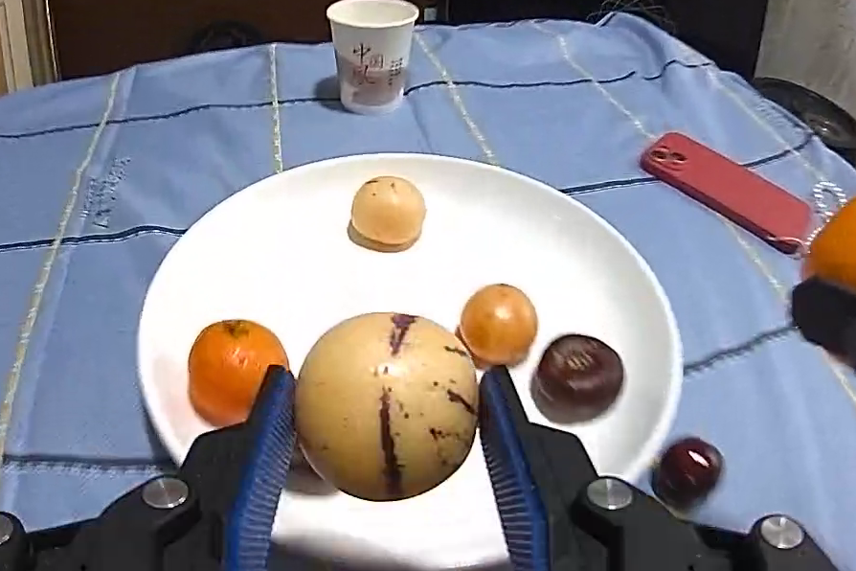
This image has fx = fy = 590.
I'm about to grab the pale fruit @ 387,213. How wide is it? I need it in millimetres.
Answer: I'd estimate 41mm.
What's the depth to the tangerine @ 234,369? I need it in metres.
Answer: It's about 0.230m away.
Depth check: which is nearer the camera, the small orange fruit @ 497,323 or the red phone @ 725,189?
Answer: Should be the small orange fruit.
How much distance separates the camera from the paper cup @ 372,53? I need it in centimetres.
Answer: It's 43.7cm away.
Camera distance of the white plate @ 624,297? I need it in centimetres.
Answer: Depth: 29.0cm.
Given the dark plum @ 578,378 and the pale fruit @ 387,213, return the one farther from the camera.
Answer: the pale fruit
